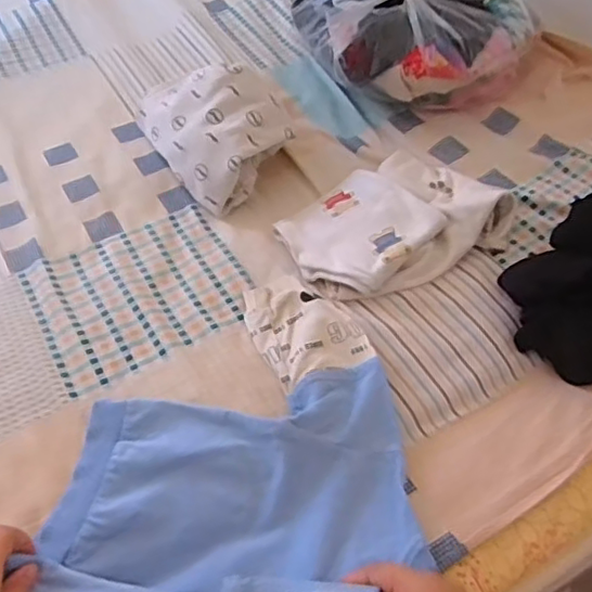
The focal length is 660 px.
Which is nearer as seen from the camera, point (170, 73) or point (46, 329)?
point (46, 329)

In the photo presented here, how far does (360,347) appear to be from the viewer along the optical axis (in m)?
0.60

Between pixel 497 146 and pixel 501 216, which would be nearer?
pixel 501 216

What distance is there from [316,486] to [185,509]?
0.11m

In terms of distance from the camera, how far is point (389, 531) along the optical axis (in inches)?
19.78

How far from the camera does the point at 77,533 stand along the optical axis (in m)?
0.50

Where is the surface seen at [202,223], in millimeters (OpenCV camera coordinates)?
(-105, -80, 732)

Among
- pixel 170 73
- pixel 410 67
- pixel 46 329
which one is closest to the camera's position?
pixel 46 329

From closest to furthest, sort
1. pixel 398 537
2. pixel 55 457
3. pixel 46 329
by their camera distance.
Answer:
1. pixel 398 537
2. pixel 55 457
3. pixel 46 329

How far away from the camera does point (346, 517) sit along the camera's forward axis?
0.52 metres

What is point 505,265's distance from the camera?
26.36 inches

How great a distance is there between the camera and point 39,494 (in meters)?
0.53

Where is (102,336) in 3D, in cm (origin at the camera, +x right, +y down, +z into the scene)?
(-18.5, 3.9, 62.9)

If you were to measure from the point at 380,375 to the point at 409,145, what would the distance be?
34.8cm

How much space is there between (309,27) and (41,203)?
39.6 cm

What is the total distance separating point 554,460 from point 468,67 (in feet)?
1.48

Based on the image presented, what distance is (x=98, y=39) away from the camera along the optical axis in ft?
3.23

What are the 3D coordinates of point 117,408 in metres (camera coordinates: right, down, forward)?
(-0.152, 0.096, 0.563)

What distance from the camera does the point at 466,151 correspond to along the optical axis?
793 millimetres

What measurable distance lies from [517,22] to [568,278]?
1.247ft

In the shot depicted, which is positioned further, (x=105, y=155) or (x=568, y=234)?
(x=105, y=155)

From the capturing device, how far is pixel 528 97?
83.8 cm

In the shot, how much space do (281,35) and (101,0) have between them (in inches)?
12.43
